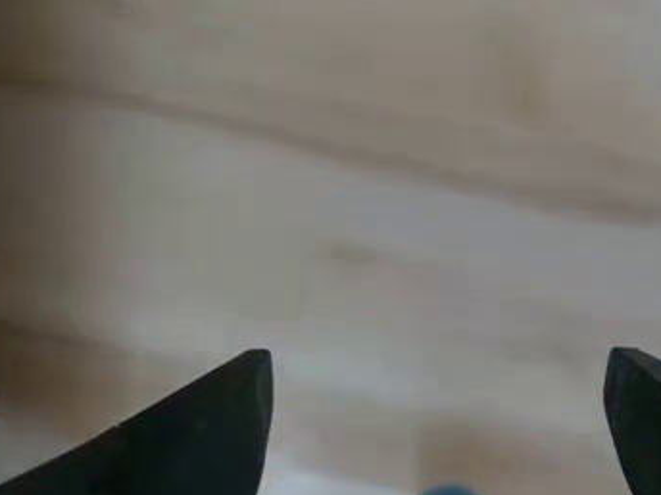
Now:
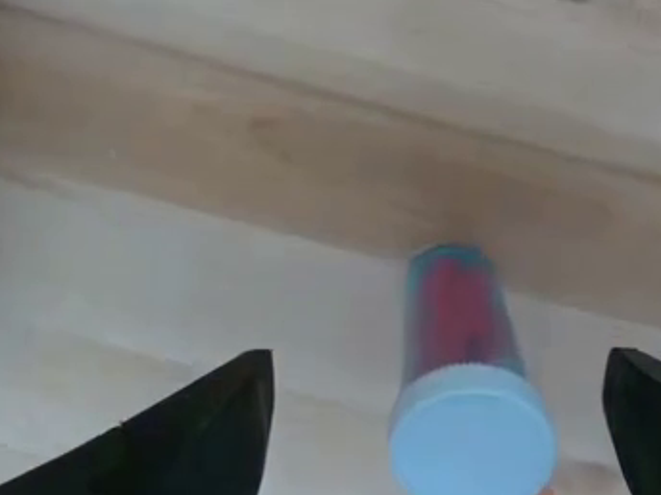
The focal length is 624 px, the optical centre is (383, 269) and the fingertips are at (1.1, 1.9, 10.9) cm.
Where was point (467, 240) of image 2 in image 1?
[460, 480]
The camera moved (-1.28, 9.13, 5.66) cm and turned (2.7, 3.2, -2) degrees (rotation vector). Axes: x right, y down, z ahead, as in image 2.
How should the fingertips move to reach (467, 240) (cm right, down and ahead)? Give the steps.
Same point in image 1: (460, 480)
Lens distortion: small
Corrected for the turn = (460, 480) rotated by (-2.7, -3.2, 2) degrees = (418, 514)
Shift in y = 514 - 240 = 274 px
Pixels from centre = 514 - 269 = 245 px
Depth = (focal length * move down - pixels from centre * move ahead) / shift = (624 * 9.13 - 245 * 5.66) / 274 = (5697.12 - 1386.7) / 274 = 4310.42 / 274 = 15.7 cm
Right of the camera = (x - centre x) * depth / focal length = (467 - 383) * 15.7 / 624 = 2.1 cm
Down from the camera = (y - centre y) * depth / focal length = (240 - 269) * 15.7 / 624 = -0.7 cm
Offset = (right, down, depth) - fingertips = (2.1, -0.7, 15.7) - (1.1, 1.9, 10.9) = (1.0, -2.6, 4.8) cm
If I closed now, would that point be between the fingertips? no
